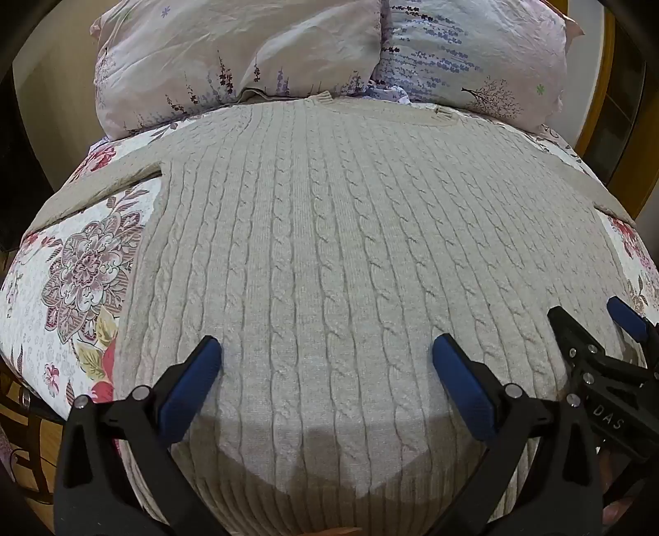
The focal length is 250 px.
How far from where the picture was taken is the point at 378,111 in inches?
11.52

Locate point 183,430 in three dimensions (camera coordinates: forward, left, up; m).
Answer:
(0.063, 0.050, -0.055)

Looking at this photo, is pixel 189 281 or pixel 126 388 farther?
pixel 189 281

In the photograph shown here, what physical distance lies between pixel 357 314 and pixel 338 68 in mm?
354

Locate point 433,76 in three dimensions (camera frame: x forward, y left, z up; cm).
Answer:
(30.1, -17.3, 32.1)

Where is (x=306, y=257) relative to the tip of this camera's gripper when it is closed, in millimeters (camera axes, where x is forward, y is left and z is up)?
(6, 12, 42)

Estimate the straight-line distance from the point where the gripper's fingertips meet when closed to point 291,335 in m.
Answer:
0.03

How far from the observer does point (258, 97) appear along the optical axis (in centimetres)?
33.4

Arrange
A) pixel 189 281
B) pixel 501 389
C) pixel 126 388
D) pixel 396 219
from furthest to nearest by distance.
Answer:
pixel 396 219
pixel 189 281
pixel 126 388
pixel 501 389

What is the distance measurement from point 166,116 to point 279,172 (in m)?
0.32

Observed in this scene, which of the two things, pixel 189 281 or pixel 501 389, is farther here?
pixel 189 281

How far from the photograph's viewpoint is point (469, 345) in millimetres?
107

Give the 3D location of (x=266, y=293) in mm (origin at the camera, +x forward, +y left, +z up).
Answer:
(123, 31, -12)

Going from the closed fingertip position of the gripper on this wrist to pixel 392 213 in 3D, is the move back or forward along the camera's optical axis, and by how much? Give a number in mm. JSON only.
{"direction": "forward", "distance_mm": 30}

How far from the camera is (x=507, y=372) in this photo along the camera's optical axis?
0.10 metres

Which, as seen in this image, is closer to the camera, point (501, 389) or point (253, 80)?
point (501, 389)

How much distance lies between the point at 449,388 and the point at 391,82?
1.439 feet

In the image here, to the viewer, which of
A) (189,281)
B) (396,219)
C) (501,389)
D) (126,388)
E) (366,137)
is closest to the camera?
(501,389)

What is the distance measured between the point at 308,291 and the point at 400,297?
0.150 feet

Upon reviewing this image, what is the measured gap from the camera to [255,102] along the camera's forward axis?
0.33 meters

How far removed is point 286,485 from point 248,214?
5.96 inches

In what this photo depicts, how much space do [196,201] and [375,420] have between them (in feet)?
0.57

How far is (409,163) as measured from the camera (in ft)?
0.67

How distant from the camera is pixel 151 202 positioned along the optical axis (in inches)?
7.01

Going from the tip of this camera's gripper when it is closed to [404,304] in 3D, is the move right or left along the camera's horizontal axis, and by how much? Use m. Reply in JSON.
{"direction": "right", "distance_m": 0.037}

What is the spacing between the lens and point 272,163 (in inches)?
7.65

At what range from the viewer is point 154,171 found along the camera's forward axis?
0.643 feet
